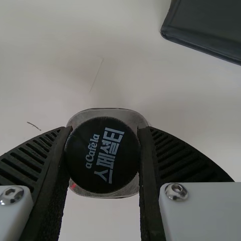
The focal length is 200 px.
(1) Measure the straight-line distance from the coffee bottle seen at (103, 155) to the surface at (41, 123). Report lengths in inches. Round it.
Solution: 8 in
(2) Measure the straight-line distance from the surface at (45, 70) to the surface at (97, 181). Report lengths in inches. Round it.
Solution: 9 in
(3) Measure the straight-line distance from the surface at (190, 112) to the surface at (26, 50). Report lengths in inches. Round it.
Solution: 10 in
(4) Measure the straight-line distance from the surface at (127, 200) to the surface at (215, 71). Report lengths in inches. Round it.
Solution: 8 in
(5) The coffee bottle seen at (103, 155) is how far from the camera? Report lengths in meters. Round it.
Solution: 0.09 m
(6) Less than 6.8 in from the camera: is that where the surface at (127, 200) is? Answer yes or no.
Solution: no
